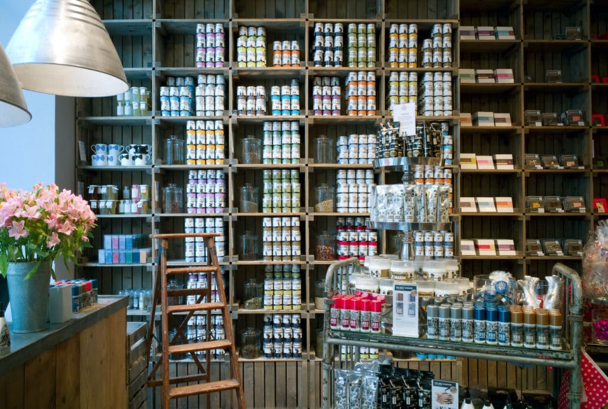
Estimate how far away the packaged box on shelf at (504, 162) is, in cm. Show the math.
Edges: (494, 161), (513, 161)
True size ≈ 18.7 cm
Size in the image = 513 − 494 = 19 px
Focal length ≈ 440 px
Distance = focal length × true size / size in the image = 440 × 18.7 / 19 = 433.1 cm
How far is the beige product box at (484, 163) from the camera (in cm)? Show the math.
Edges: (476, 162), (493, 162)
True size ≈ 16.9 cm
Size in the image = 493 − 476 = 17 px
Distance = focal length × true size / size in the image = 440 × 16.9 / 17 = 437.4 cm
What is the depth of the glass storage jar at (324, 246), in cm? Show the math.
Edges: (324, 231), (324, 261)
True size ≈ 28.0 cm
Size in the image = 261 − 231 = 30 px
Distance = focal length × true size / size in the image = 440 × 28.0 / 30 = 410.7 cm
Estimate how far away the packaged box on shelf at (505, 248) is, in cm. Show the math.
Edges: (496, 247), (515, 247)
True size ≈ 17.9 cm
Size in the image = 515 − 496 = 19 px
Distance = focal length × true size / size in the image = 440 × 17.9 / 19 = 414.5 cm
